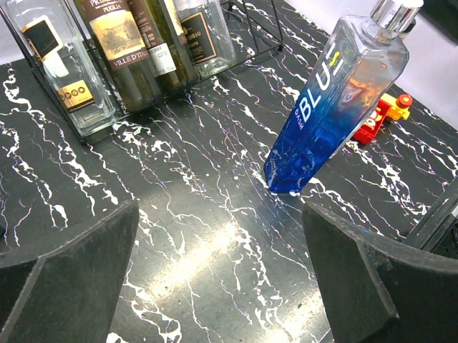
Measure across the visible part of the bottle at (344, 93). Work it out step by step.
Physical size ≈ 7.7 cm
Opposite edges: (310, 76), (372, 108)
Size in pixels = √((372 - 310)² + (108 - 76)²) = 70 px
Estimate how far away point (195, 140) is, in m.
0.506
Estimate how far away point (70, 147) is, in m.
0.460
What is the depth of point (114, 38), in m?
0.423
